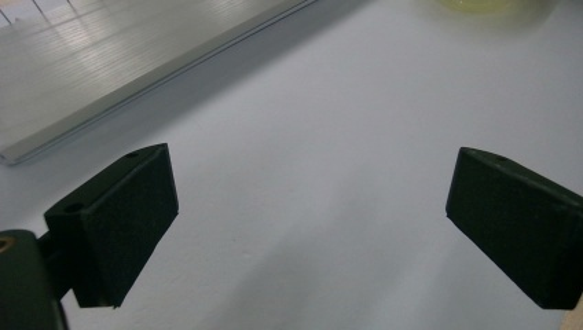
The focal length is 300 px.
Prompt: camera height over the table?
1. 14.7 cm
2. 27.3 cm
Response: 1

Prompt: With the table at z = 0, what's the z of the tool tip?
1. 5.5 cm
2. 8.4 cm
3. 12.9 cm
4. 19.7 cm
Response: 1

